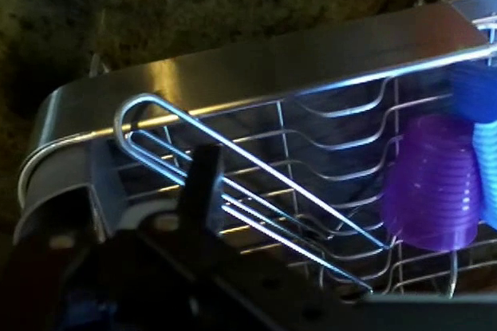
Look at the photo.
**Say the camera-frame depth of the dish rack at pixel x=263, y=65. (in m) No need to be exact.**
0.37 metres

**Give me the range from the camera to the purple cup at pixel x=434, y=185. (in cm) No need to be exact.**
42 centimetres

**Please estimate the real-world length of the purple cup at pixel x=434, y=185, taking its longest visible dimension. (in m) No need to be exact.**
0.10 metres

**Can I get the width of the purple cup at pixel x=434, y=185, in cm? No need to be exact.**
7 centimetres

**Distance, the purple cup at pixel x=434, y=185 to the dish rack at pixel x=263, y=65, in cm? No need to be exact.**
16 centimetres

